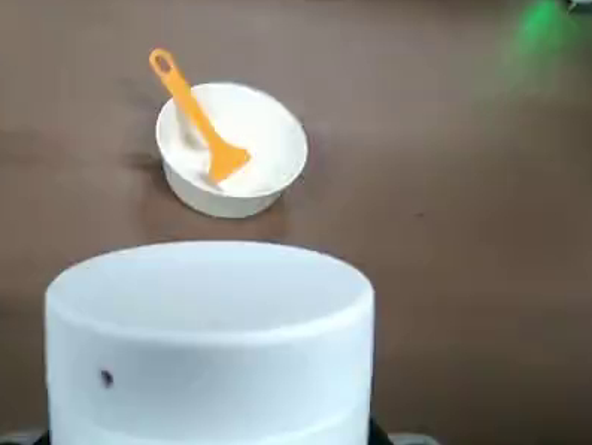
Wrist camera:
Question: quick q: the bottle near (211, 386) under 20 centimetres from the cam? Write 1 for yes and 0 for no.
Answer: 1

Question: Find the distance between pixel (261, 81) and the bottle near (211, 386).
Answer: 50.7 centimetres.

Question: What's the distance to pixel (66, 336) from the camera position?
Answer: 8.5 centimetres.

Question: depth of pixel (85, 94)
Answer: 48.9 centimetres.

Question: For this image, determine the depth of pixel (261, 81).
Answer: 56.0 centimetres.

